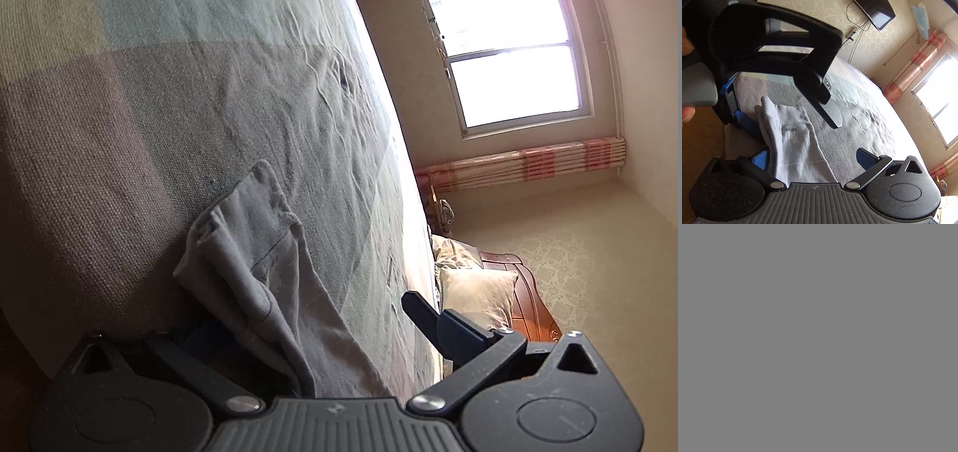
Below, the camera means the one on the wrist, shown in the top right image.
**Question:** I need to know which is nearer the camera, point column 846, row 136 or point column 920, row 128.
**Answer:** point column 846, row 136

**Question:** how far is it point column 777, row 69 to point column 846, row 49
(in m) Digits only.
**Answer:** 1.877

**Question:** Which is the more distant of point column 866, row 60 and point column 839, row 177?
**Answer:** point column 866, row 60

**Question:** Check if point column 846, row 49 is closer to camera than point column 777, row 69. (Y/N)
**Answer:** N.

